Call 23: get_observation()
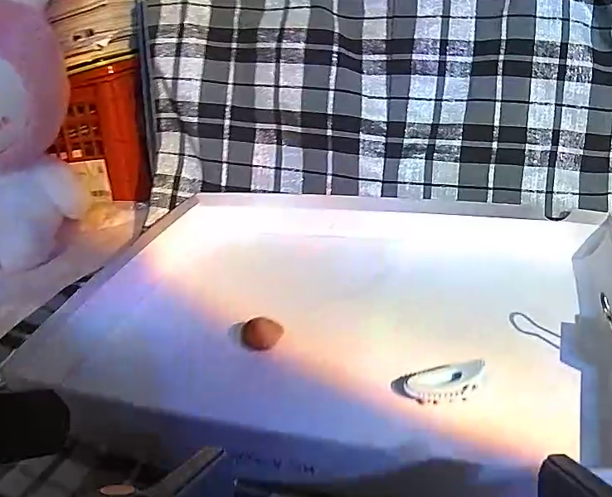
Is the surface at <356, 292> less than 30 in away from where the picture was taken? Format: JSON {"answer": true}
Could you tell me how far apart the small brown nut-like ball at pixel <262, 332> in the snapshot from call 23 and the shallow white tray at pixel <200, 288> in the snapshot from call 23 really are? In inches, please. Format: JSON {"answer_in": 3.4}
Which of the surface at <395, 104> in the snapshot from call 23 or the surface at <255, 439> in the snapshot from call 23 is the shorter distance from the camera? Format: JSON {"answer": "surface at <255, 439> in the snapshot from call 23"}
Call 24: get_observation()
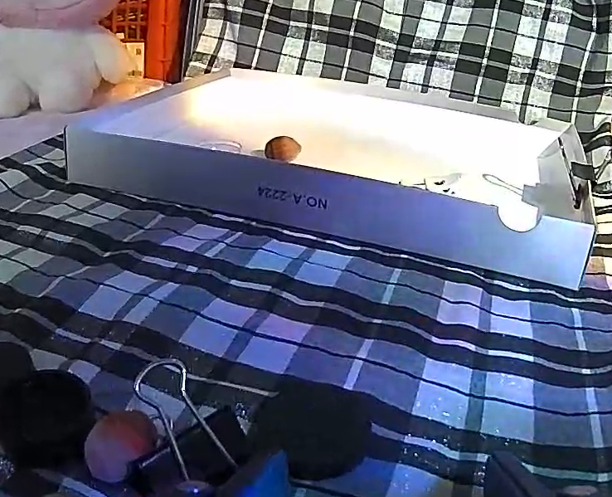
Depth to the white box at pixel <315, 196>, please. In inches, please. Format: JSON {"answer_in": 12.0}
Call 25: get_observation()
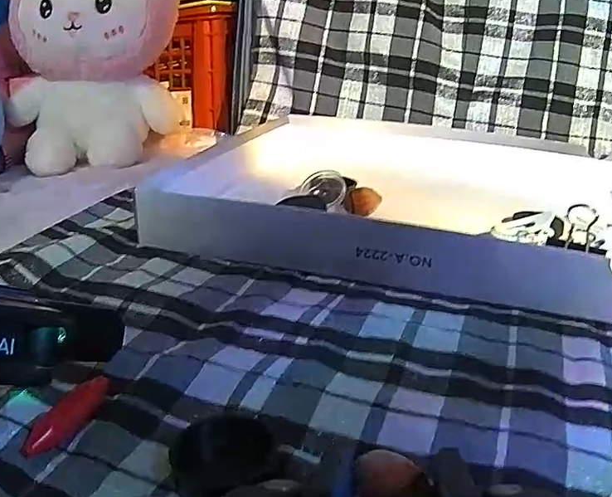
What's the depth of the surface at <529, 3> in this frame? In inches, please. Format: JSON {"answer_in": 18.5}
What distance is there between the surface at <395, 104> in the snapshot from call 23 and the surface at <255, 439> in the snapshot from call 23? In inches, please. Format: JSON {"answer_in": 10.7}
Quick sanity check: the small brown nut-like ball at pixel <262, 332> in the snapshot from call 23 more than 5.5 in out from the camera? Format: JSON {"answer": true}
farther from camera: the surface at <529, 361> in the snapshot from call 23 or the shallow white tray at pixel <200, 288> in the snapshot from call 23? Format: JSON {"answer": "shallow white tray at pixel <200, 288> in the snapshot from call 23"}
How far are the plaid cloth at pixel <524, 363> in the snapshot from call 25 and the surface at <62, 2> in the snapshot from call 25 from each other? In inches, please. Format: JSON {"answer_in": 18.4}
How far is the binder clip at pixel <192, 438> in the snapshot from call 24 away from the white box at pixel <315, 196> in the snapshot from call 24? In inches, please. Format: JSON {"answer_in": 6.6}
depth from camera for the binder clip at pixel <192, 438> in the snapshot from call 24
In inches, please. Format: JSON {"answer_in": 6.2}
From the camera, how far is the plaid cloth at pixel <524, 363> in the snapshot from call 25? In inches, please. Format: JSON {"answer_in": 9.1}
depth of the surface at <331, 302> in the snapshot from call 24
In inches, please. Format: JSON {"answer_in": 9.8}
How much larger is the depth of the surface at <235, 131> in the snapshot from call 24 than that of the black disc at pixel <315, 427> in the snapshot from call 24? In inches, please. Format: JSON {"answer_in": 11.2}
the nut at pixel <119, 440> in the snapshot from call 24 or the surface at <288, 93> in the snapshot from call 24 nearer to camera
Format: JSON {"answer": "nut at pixel <119, 440> in the snapshot from call 24"}
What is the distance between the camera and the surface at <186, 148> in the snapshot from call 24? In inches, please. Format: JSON {"answer_in": 12.6}
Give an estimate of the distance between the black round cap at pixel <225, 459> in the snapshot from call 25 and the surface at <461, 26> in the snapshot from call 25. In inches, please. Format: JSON {"answer_in": 17.1}
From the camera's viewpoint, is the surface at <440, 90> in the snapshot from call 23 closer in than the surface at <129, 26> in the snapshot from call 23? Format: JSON {"answer": true}
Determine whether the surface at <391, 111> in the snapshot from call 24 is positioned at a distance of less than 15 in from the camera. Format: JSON {"answer": false}
